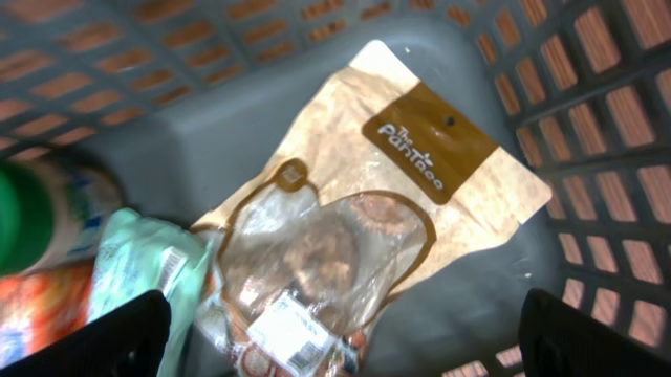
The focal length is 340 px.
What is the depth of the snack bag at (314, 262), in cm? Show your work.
Physical size ≈ 21.6 cm
Edge pixels: (225, 352), (462, 115)
Size in the image = √((462 − 225)² + (352 − 115)²) = 335 px
Distance = focal length × physical size ÷ size in the image = 340 × 21.6 ÷ 335 = 21.9 cm
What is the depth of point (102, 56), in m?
0.158
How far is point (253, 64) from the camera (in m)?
0.215
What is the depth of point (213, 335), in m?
0.222
